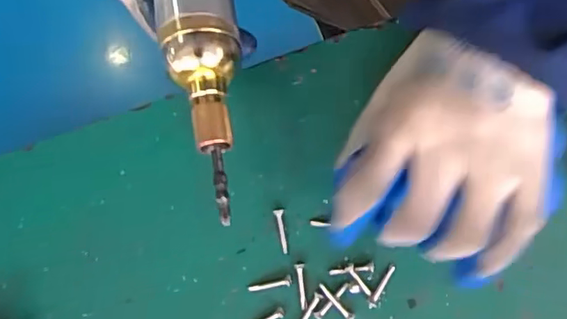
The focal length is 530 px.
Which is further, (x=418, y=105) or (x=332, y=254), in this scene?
(x=332, y=254)

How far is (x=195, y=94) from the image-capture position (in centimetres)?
27.8

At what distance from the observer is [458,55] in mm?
215

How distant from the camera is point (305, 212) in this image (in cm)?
30.5

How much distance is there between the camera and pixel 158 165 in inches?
13.06

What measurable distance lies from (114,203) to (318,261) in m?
0.125

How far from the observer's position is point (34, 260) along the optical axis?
0.334 metres

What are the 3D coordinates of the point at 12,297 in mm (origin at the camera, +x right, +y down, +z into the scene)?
(-144, 75, 331)

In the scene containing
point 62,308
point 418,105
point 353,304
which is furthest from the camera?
point 62,308

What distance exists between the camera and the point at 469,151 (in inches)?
8.08

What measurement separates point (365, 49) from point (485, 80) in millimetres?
114

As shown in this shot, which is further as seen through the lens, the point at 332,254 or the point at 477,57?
the point at 332,254

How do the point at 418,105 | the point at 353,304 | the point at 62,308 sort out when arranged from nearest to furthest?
1. the point at 418,105
2. the point at 353,304
3. the point at 62,308

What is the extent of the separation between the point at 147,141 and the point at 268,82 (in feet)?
0.261

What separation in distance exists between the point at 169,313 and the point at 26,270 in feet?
0.279

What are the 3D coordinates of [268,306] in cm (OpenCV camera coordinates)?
(-0.5, 8.0, 29.8)

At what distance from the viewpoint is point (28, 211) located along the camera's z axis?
1.116ft

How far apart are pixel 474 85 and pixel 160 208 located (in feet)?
0.644

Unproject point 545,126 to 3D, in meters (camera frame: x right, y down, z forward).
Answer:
(0.116, -0.014, 0.215)

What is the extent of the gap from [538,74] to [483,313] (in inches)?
5.22

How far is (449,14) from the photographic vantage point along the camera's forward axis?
228mm

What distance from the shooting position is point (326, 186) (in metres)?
0.307
